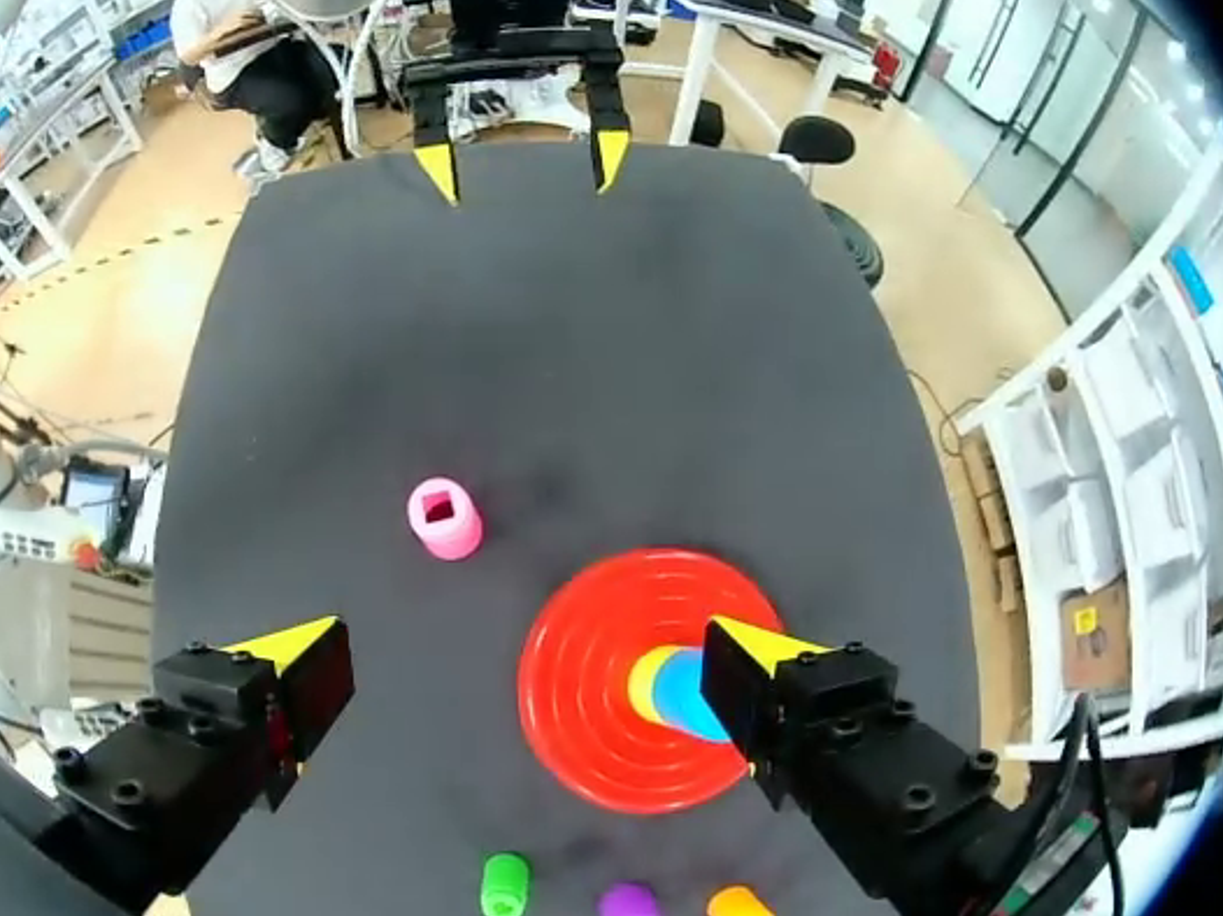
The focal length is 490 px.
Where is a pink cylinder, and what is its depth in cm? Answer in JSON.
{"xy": [445, 521], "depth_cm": 26.4}
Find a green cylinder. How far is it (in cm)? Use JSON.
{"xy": [508, 875], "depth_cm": 21.4}
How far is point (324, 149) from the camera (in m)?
1.657
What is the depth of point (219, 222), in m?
1.605
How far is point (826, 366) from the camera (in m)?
0.371
